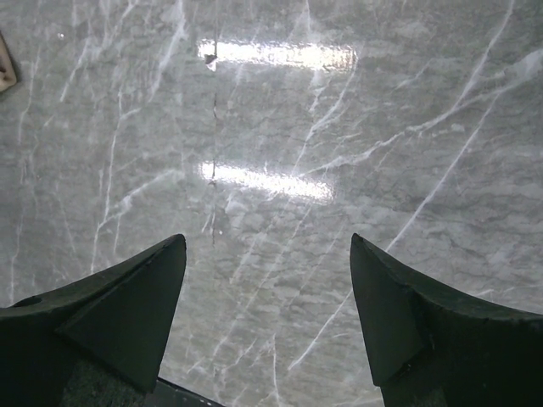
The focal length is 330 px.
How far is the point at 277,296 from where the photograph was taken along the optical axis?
1.129 feet

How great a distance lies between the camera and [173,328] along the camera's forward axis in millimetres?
419

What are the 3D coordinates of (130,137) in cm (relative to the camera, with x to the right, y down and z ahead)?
(-15.4, -6.7, 34.5)

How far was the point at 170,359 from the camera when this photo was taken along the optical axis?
1.451 feet

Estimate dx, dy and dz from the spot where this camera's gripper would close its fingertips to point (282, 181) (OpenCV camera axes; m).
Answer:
(0.009, -0.037, 0.151)

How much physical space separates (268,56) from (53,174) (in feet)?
1.031

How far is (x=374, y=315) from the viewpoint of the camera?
110mm

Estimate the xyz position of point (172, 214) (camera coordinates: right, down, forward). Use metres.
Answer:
(-0.114, 0.014, 0.358)

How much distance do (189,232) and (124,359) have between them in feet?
0.892

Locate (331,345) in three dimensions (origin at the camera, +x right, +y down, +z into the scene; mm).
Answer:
(54, 147, 339)

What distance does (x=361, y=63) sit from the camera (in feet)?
0.806

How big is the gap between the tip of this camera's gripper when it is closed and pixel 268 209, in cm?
16.6

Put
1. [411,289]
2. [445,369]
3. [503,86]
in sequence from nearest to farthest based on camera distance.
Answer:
[445,369] → [411,289] → [503,86]

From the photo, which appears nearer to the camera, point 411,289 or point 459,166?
point 411,289

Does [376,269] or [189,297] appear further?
[189,297]

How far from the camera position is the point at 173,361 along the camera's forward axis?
443mm

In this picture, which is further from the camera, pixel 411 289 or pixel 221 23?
pixel 221 23

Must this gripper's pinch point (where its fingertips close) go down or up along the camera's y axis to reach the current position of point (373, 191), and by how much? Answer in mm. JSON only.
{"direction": "up", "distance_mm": 27}

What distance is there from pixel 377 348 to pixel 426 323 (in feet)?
0.136

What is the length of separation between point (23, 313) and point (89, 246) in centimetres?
41.3

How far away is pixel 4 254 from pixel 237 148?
0.450 m

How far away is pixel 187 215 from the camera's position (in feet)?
1.152

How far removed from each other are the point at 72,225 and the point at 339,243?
1.128ft

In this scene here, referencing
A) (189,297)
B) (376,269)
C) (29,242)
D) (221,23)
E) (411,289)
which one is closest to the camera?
(411,289)

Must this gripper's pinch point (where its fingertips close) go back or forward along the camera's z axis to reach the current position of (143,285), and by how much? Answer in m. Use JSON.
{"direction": "back", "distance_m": 0.045}

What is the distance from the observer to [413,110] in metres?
0.244

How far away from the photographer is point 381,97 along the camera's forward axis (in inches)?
9.79
